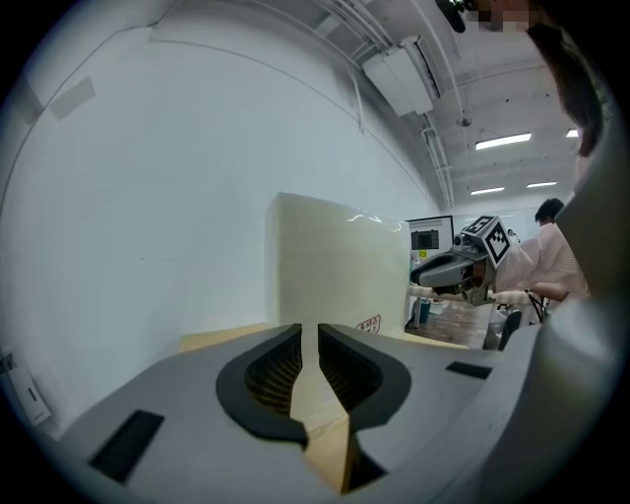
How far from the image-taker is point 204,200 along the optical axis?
41.7 centimetres

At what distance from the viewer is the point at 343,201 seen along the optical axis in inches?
33.58

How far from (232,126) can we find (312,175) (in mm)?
430

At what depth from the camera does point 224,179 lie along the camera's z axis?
1.499 ft

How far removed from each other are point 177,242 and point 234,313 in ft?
1.014

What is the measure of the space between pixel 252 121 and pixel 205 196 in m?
0.408

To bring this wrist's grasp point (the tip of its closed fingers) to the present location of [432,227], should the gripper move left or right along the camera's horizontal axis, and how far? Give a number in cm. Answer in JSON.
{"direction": "right", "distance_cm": 84.3}

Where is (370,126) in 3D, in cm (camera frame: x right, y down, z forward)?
(56.9, -126.2, 118.5)

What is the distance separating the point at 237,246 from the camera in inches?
19.35

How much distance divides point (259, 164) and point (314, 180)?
288 mm

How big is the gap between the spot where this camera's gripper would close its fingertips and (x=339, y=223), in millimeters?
98

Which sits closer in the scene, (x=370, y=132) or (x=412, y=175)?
(x=370, y=132)

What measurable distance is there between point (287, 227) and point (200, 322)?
0.523 meters

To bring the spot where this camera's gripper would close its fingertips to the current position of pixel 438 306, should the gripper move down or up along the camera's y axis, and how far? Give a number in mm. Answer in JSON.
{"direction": "down", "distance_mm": 814}

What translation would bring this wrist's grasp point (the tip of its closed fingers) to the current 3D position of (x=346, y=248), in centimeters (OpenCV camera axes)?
(2.8, -5.6, 5.4)

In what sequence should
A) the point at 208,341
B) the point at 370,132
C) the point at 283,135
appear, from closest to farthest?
the point at 208,341 < the point at 283,135 < the point at 370,132

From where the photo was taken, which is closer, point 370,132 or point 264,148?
point 264,148

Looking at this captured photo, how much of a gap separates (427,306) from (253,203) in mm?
2201

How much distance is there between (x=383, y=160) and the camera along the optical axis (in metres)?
1.281

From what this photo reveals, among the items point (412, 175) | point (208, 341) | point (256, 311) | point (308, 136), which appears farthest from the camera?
point (412, 175)

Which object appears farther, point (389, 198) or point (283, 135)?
point (389, 198)

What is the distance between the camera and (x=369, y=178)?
3.518 feet

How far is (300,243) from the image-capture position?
138mm

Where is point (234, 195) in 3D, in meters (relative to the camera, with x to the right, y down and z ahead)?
(-0.287, -0.203, 0.482)

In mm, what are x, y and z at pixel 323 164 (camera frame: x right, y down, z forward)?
(51, -481, 757)

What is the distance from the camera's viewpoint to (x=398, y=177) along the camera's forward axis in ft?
4.984

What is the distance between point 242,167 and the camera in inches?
19.46
